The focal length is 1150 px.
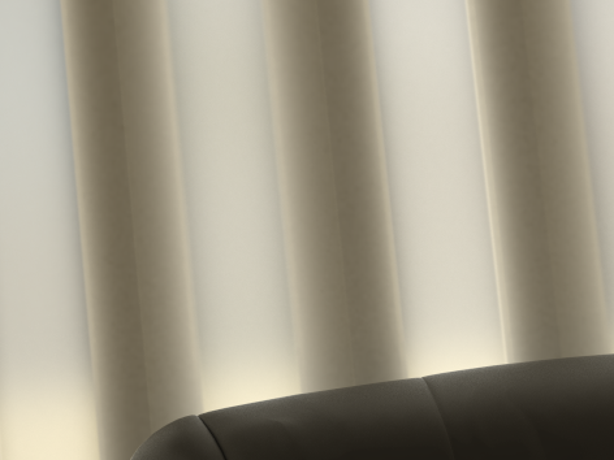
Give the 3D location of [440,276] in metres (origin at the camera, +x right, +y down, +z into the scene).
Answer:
(0.35, 0.12, 3.14)

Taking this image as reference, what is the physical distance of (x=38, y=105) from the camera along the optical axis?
3.04 meters

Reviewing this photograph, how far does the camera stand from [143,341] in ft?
10.1

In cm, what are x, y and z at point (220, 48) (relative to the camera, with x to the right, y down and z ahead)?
(-23, -49, 308)

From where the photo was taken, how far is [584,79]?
3170 millimetres

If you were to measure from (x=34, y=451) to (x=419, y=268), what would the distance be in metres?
1.13

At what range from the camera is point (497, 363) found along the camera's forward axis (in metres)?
3.15

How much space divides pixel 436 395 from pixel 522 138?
77 centimetres

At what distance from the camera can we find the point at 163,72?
3.07 m

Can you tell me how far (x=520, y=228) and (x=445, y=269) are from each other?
23cm

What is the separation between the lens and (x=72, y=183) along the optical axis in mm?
3049

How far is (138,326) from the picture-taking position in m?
3.06

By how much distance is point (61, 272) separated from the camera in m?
3.05

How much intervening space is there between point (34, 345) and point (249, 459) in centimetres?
70

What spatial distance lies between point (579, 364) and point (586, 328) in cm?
29

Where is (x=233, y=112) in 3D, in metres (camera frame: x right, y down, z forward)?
(-0.20, -0.32, 3.09)

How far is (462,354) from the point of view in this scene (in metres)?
3.14

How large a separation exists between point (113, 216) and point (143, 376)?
432 mm
